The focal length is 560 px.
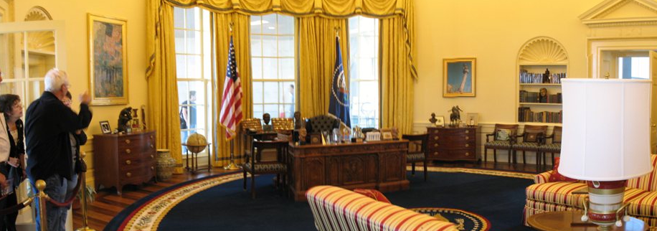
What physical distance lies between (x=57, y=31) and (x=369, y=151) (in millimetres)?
3998

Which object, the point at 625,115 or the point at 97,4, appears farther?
the point at 97,4

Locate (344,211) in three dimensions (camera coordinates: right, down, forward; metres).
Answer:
(0.09, 0.54, 3.11)

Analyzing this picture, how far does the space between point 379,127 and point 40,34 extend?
21.9 feet

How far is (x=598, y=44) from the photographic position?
9.23m

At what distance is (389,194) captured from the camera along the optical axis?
24.1ft

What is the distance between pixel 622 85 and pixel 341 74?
7918 millimetres

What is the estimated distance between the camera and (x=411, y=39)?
10420 millimetres

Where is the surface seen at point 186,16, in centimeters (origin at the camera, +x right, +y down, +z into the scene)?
(-241, -167, 951)

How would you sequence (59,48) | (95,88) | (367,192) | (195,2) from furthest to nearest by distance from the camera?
1. (195,2)
2. (95,88)
3. (59,48)
4. (367,192)

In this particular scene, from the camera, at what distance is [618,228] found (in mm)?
3956

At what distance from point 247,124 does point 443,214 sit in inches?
175

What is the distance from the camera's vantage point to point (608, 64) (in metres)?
9.53

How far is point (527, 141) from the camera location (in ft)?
31.5

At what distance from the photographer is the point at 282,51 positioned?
10.4 metres

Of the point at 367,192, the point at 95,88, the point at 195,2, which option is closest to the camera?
the point at 367,192

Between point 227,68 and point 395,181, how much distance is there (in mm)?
3611

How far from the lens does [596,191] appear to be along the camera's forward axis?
7.57ft

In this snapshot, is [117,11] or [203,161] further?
[203,161]

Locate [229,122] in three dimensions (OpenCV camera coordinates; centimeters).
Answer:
(-164, 11, 927)

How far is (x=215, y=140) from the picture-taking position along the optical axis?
9.64m

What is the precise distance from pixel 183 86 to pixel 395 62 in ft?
12.7

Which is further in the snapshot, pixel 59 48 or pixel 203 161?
pixel 203 161
